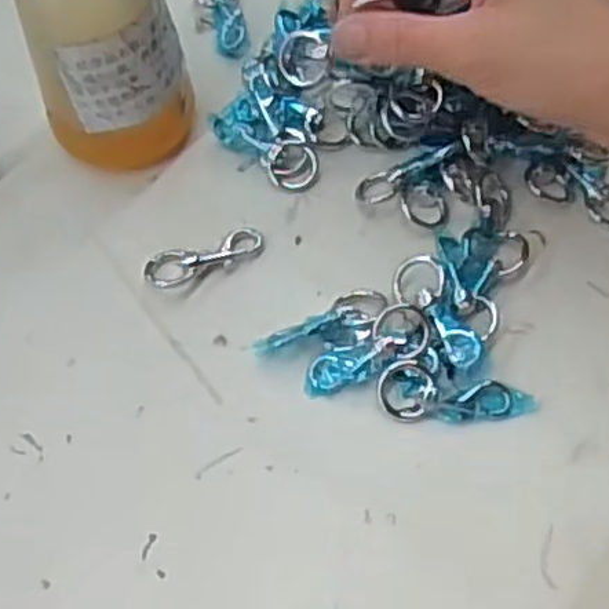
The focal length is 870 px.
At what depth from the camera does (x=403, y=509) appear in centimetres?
32.1

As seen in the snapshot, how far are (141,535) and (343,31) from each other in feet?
0.692

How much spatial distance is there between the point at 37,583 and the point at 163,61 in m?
0.212

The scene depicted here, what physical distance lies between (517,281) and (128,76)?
7.12 inches

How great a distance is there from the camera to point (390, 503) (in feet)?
1.056

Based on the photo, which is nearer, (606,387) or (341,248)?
(606,387)

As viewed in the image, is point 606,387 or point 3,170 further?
point 3,170

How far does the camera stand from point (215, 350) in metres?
0.357

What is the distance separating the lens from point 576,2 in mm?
316

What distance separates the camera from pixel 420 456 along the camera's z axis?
0.330 m

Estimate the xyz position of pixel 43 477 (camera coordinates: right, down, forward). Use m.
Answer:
(-0.100, 0.066, 0.334)

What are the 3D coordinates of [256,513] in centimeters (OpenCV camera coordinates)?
(-1.8, 7.7, 32.2)

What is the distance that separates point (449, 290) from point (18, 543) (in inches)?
7.51

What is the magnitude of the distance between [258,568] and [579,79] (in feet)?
0.689

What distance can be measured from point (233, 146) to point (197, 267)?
66mm

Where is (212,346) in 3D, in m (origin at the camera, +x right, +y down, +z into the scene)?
(-0.038, 0.017, 0.358)

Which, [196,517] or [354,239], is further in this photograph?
[354,239]

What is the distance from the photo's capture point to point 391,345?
34.3 centimetres

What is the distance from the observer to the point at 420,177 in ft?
1.256

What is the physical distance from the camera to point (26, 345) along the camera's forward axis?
0.360m

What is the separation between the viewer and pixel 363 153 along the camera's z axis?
39.9cm
